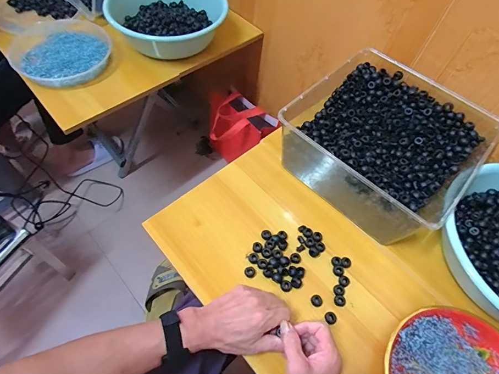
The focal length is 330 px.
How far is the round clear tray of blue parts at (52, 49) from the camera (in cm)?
81.0
